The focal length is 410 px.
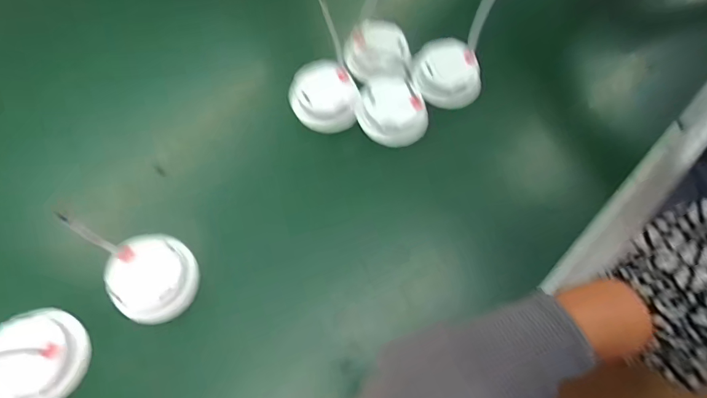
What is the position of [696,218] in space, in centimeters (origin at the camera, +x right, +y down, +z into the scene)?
(18.8, 1.1, 23.1)

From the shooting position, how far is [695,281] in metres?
0.199

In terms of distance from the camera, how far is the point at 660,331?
0.200 meters

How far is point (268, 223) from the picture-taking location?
69.8cm

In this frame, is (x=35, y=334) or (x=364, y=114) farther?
(x=364, y=114)

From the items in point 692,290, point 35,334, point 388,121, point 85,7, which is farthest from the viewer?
point 85,7

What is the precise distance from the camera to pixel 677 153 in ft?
1.439

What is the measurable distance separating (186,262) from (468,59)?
35.4 cm

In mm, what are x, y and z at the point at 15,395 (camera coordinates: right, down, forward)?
(-257, 150, 305)

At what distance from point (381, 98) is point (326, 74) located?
0.213 feet

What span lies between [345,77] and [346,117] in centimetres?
4.2

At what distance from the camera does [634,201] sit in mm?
406

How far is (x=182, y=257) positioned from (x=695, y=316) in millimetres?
351

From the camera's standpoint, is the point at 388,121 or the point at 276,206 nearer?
the point at 388,121

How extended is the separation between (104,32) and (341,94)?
476mm

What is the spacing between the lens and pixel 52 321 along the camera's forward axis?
13.00 inches

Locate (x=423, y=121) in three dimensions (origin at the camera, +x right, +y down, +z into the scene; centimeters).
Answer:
(7.2, -8.0, 42.9)

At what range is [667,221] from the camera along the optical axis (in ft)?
0.783

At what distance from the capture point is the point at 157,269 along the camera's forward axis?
34.5cm

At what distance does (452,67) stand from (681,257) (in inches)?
11.45

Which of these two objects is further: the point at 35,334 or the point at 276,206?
the point at 276,206

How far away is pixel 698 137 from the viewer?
0.435m

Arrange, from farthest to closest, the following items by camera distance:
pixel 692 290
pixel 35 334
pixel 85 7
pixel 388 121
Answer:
pixel 85 7 → pixel 388 121 → pixel 35 334 → pixel 692 290
